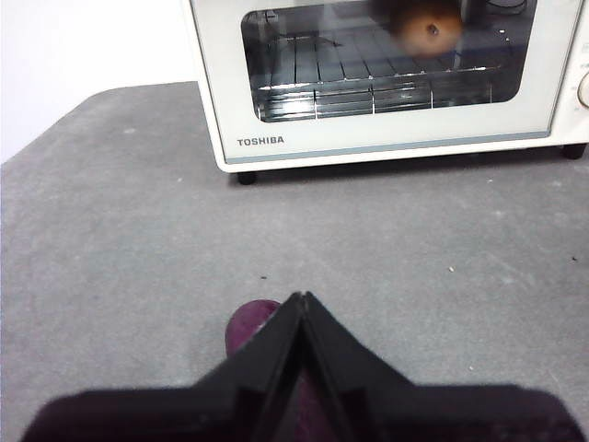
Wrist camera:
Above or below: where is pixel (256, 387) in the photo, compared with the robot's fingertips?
below
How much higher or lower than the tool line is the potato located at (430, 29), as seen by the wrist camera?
up by 0.097 m
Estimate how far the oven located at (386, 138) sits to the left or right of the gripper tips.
right by 0.075 m
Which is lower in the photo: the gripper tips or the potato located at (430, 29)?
the gripper tips
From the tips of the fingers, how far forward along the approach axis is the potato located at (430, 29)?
around 0.252 m
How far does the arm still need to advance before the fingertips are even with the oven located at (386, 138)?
around 0.272 m
